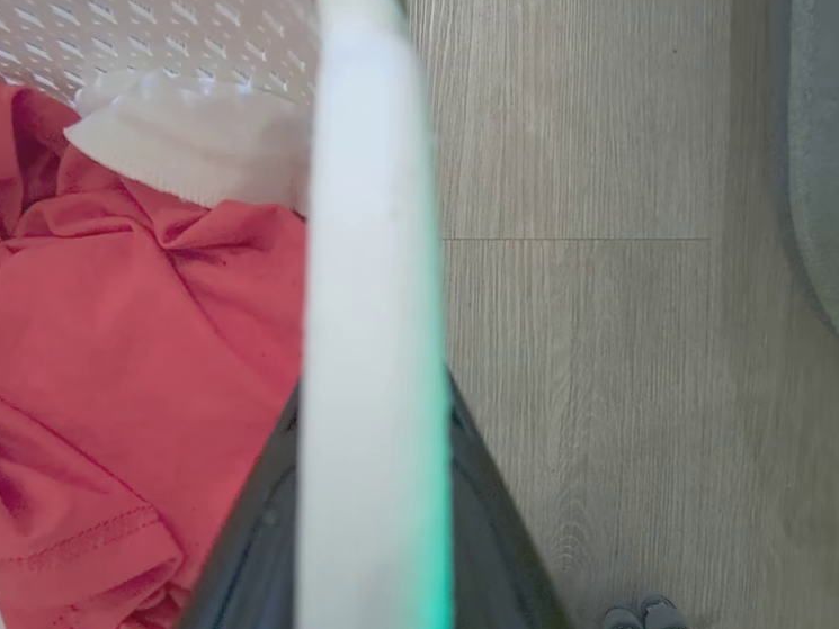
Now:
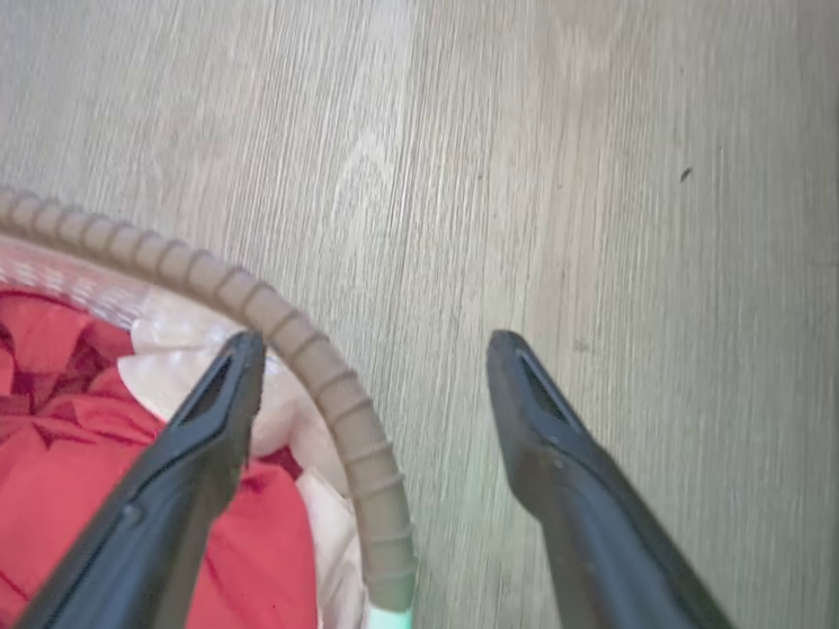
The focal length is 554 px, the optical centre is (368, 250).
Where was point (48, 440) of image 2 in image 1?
moved
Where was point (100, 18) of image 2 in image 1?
out of view
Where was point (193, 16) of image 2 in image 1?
out of view
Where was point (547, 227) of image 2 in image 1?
out of view
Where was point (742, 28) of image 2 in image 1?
out of view
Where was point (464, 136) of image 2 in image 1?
out of view
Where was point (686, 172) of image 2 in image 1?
out of view
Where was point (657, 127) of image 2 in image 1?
out of view
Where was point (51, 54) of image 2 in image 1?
out of view
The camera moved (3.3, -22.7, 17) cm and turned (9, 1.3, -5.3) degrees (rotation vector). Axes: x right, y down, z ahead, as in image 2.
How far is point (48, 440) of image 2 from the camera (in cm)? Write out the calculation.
Same point in image 1: it moved, so can't triangulate
Depth by eye ≈ 20.6 cm
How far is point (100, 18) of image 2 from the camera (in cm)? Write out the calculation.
Same point in image 1: out of view, so can't triangulate
Depth by eye ≈ 31.6 cm
